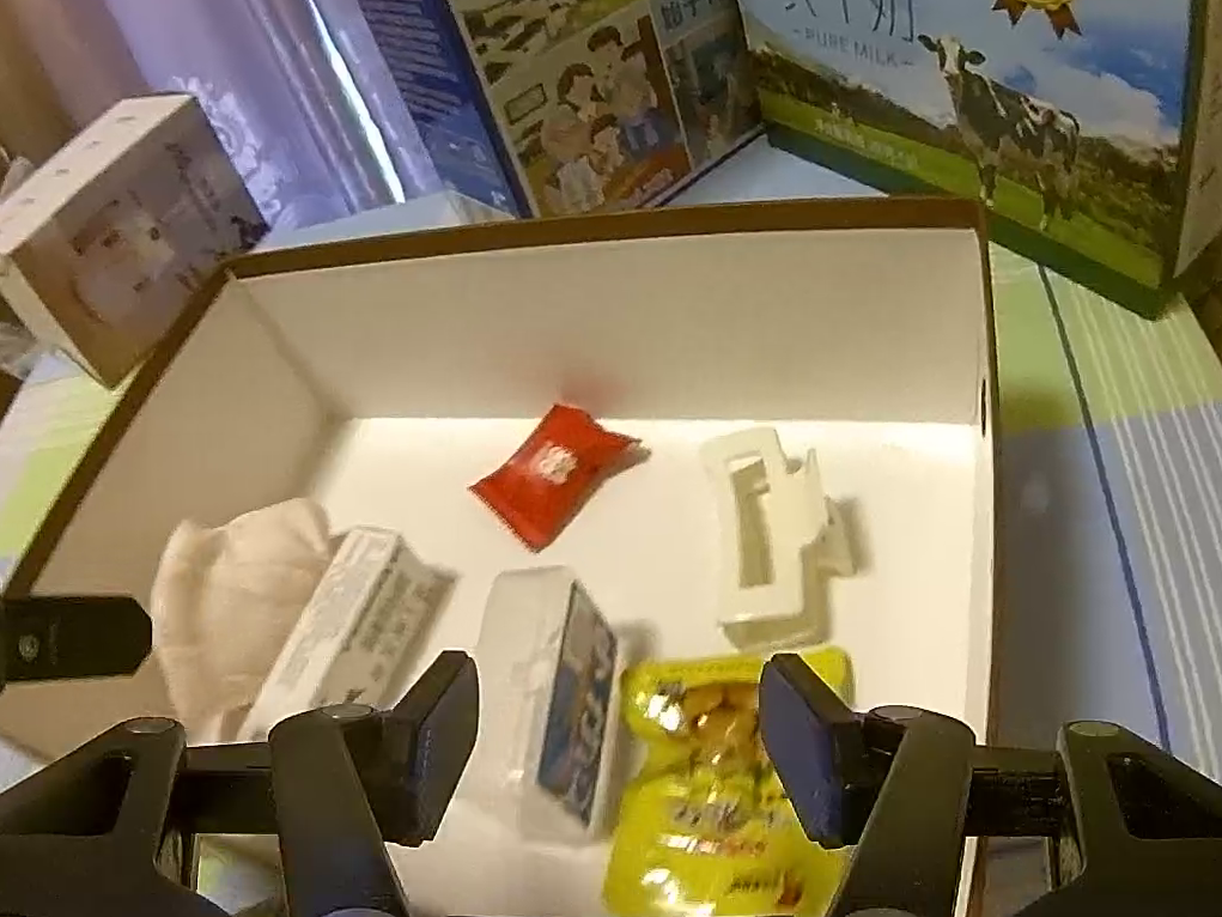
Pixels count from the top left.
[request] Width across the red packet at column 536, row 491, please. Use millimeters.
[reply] 36 millimeters
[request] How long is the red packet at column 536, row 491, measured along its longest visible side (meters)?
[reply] 0.060 meters
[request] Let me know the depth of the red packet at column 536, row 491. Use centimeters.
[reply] 38.4 centimeters
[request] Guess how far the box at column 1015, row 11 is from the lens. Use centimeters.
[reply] 32.3 centimeters
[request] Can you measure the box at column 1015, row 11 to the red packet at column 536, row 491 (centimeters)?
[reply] 29.7 centimeters
